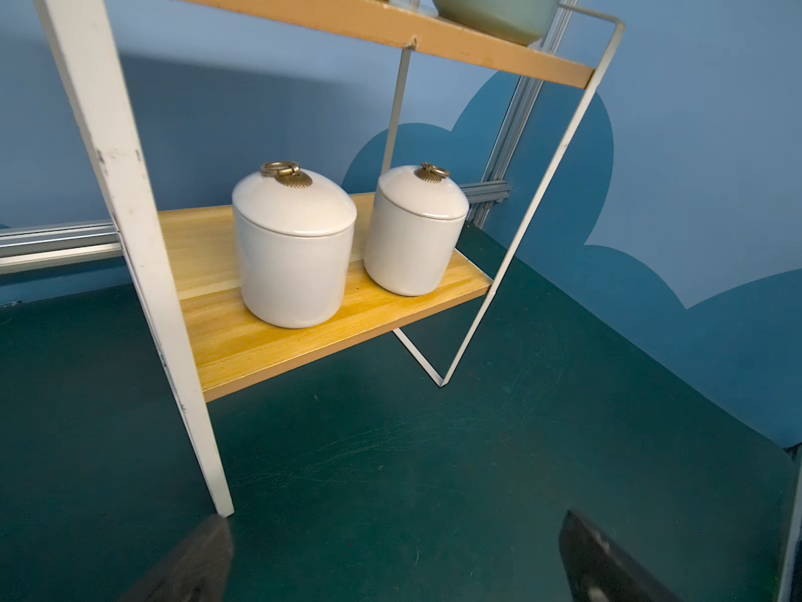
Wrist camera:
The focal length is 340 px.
Distance from the jaw tips to the white canister at (295, 214) along the approach axis (cm)?
=> 13.1 cm
how much to move the arm left or right and up or down so it lines up with the white canister at (295, 214)
Measure in cm.
=> left by 5.5 cm, then up by 5.6 cm
